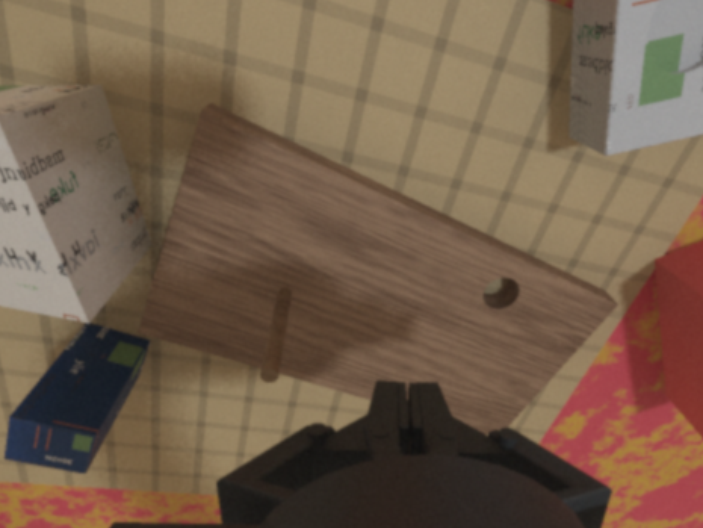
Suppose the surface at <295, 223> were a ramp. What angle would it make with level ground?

0°

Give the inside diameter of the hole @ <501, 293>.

1.8 cm

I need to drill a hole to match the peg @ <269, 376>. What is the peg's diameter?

0.6 cm

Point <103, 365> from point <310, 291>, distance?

9.7 cm

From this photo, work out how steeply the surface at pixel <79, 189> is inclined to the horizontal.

90°

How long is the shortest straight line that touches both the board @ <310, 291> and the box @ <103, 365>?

1.4 cm

